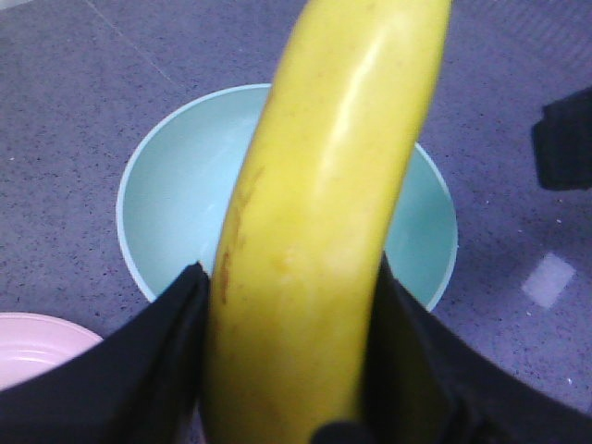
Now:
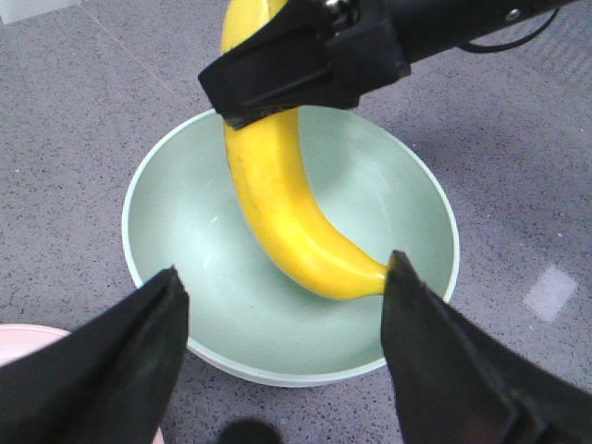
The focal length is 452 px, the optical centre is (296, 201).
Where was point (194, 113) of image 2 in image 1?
[191, 99]
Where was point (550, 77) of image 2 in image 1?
[552, 62]
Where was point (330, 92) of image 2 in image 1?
moved
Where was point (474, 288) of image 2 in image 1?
[473, 274]
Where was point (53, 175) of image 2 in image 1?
[48, 163]
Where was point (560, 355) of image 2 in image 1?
[557, 341]
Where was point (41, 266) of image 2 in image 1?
[36, 255]
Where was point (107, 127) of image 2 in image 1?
[103, 114]
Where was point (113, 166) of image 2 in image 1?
[108, 154]
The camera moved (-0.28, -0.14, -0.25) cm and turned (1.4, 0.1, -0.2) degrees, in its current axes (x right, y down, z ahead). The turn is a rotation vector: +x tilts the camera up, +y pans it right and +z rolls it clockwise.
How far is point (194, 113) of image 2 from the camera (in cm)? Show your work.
Same point in image 1: (191, 99)
Lens distortion: small
Corrected for the turn = (191, 99) rotated by (-1.4, -0.1, 0.2) degrees = (191, 110)
Shift in x = 191 - 194 = -3 px, too small to triangulate
Estimated depth: about 44.6 cm
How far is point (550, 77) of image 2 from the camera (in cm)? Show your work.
Same point in image 1: (552, 62)
Lens distortion: small
Corrected for the turn = (552, 62) rotated by (-1.4, -0.1, 0.2) degrees = (550, 75)
Shift in y = 75 - 77 = -2 px, too small to triangulate
Estimated depth: about 57.2 cm
